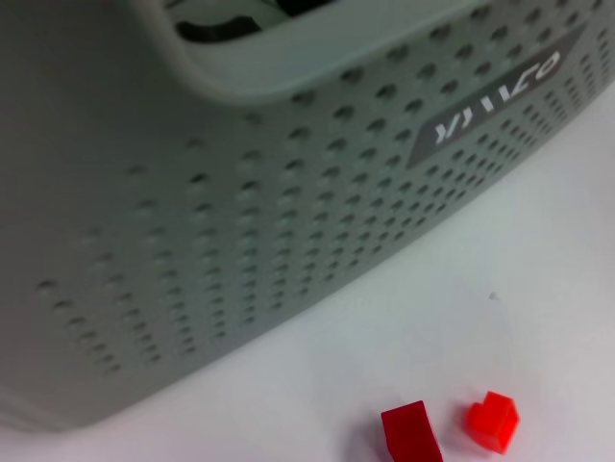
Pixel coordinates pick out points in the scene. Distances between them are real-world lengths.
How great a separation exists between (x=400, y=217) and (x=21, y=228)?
0.126m

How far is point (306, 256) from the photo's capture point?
165 millimetres

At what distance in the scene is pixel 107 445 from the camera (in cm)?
20.4

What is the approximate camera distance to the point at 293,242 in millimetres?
149

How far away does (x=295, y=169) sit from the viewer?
117mm

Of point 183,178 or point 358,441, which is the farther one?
point 358,441

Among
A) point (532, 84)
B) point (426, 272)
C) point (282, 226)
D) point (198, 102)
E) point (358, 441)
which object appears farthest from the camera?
point (426, 272)

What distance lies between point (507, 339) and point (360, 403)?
66mm

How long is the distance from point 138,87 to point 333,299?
0.573ft

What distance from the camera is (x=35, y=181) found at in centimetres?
7.6

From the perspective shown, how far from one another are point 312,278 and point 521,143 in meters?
0.095

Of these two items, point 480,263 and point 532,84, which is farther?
point 480,263

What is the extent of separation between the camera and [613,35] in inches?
7.31

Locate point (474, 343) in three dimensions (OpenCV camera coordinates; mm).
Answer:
(69, 43, 234)

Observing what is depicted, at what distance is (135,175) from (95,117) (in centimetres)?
1.7

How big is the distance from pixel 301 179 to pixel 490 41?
1.94 inches

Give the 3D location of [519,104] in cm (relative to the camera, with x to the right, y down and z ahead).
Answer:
(6.3, -3.8, 17.2)

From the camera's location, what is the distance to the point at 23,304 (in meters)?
0.101

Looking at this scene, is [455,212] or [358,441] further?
[455,212]

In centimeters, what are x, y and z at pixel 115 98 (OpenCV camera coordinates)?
(-2.2, -1.6, 7.0)

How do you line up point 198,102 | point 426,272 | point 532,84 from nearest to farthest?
point 198,102 < point 532,84 < point 426,272

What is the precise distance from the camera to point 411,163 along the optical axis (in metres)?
0.154

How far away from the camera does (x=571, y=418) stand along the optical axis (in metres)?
0.225
